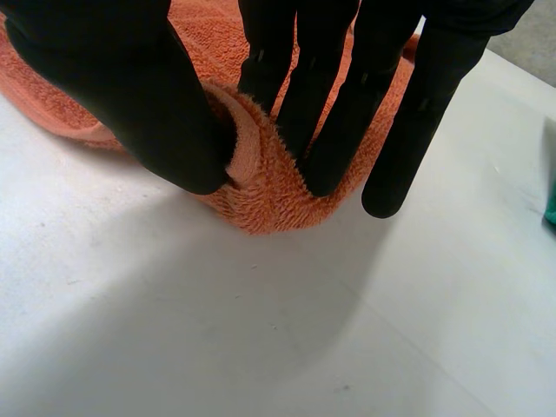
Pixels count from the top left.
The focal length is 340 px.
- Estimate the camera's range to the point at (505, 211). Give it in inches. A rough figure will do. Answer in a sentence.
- Along the camera's viewing axis, the point at (505, 211) is 8 inches out.
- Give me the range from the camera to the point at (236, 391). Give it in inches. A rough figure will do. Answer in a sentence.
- Along the camera's viewing axis, the point at (236, 391) is 4 inches out.
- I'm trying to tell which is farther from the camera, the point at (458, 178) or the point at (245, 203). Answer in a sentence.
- Of the point at (458, 178) and the point at (245, 203), the one sitting further away is the point at (458, 178).
